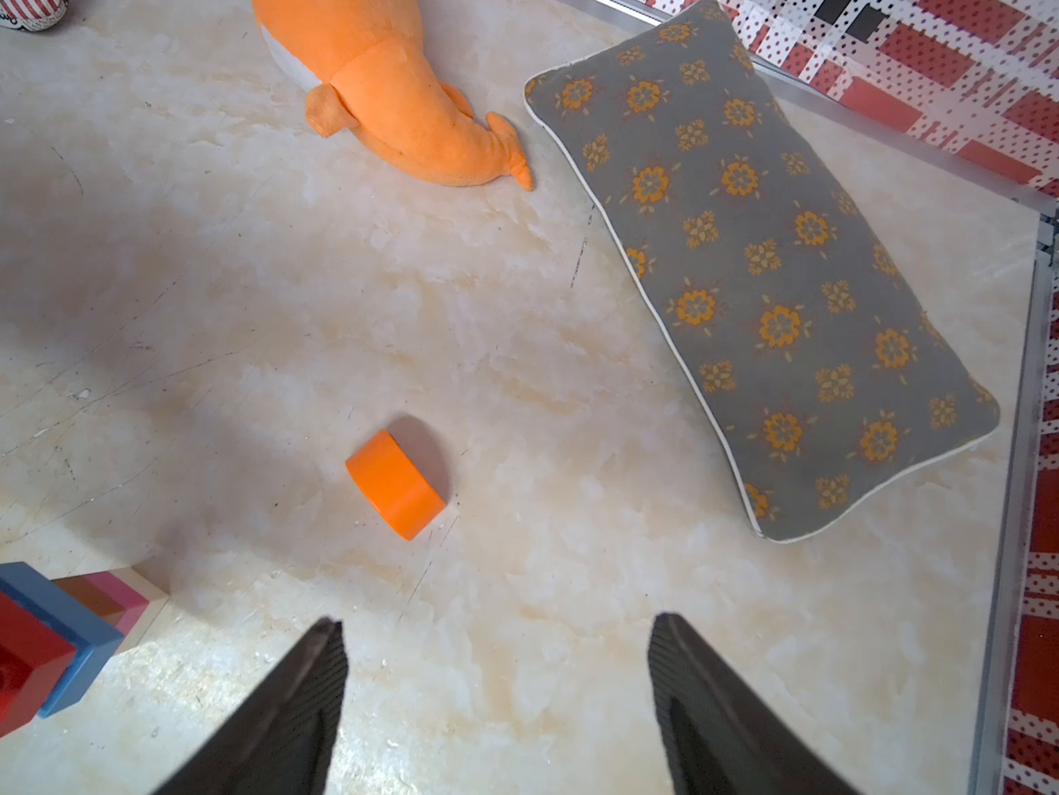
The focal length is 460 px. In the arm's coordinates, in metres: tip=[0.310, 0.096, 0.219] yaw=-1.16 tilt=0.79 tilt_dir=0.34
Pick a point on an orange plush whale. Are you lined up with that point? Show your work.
Orange plush whale: at (346, 45)
Spot straight below the gripper: (472, 590)
Error right in the picture ≈ -0.092 m
Error up in the picture ≈ 0.319 m
Picture right, in the arm's axes = (cos(yaw), sin(yaw)) = (cos(-1.16), sin(-1.16)) = (0.399, -0.917)
Picture up, in the arm's axes = (-sin(yaw), cos(yaw)) = (0.917, 0.399)
Move = error right × picture right + error up × picture up = -0.092 × (0.399, -0.917) + 0.319 × (0.917, 0.399) = (0.256, 0.212) m
New position = tip + move = (0.310, 0.096) + (0.256, 0.212) = (0.566, 0.308) m
Length of the move = √(0.256² + 0.212²) = 0.332 m
Lined up (within 0.02 m)? 0.332 ≥ 0.02, so no
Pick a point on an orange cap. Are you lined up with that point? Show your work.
Orange cap: at (400, 494)
Spot straight below the gripper: (472, 590)
Error right in the picture ≈ -0.044 m
Error up in the picture ≈ 0.051 m
Picture right, in the arm's axes = (cos(yaw), sin(yaw)) = (cos(-1.16), sin(-1.16)) = (0.399, -0.917)
Picture up, in the arm's axes = (-sin(yaw), cos(yaw)) = (0.917, 0.399)
Move = error right × picture right + error up × picture up = -0.044 × (0.399, -0.917) + 0.051 × (0.917, 0.399) = (0.029, 0.061) m
New position = tip + move = (0.310, 0.096) + (0.029, 0.061) = (0.339, 0.157) m
Length of the move = √(0.029² + 0.061²) = 0.068 m
Lined up (within 0.02 m)? 0.068 ≥ 0.02, so no
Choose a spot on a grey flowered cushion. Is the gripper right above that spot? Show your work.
Grey flowered cushion: at (838, 393)
Spot straight below the gripper: (472, 590)
Error right in the picture ≈ 0.223 m
Error up in the picture ≈ 0.110 m
Picture right, in the arm's axes = (cos(yaw), sin(yaw)) = (cos(-1.16), sin(-1.16)) = (0.399, -0.917)
Picture up, in the arm's axes = (-sin(yaw), cos(yaw)) = (0.917, 0.399)
Move = error right × picture right + error up × picture up = 0.223 × (0.399, -0.917) + 0.110 × (0.917, 0.399) = (0.190, -0.161) m
New position = tip + move = (0.310, 0.096) + (0.190, -0.161) = (0.500, -0.065) m
Length of the move = √(0.190² + (-0.161)²) = 0.249 m
Lined up (within 0.02 m)? 0.249 ≥ 0.02, so no
